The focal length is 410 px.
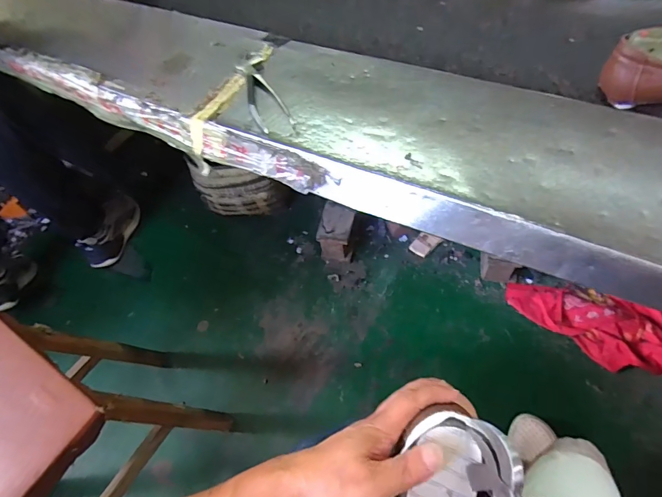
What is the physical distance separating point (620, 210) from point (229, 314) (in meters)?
1.002

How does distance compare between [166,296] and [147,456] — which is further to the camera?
[166,296]

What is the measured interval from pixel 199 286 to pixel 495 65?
1001 mm

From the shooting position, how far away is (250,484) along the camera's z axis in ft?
1.032

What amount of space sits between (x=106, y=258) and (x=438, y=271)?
1030 millimetres

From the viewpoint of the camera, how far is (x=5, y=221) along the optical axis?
1325 millimetres

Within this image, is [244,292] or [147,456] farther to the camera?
[244,292]

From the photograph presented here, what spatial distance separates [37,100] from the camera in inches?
39.07

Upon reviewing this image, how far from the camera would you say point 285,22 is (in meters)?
0.768

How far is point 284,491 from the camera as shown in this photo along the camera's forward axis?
0.311 metres

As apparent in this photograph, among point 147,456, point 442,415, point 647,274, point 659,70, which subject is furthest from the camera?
point 147,456

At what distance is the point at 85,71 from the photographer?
0.685m

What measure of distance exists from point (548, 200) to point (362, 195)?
0.210 m

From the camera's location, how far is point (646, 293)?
400 mm

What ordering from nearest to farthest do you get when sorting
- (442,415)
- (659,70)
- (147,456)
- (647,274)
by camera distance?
(442,415) → (647,274) → (659,70) → (147,456)

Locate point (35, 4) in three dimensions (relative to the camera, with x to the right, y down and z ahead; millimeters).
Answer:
(-625, -515, 857)

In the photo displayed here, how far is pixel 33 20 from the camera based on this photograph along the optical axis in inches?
32.00

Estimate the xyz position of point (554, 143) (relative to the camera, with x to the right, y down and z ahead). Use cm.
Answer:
(26.9, -12.6, 48.8)

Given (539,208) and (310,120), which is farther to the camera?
(310,120)

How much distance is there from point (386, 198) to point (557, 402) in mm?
795

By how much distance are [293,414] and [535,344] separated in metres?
0.643

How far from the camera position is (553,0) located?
2.381 ft

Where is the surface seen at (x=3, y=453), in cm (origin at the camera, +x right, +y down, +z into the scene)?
(-43.1, 27.0, 53.4)
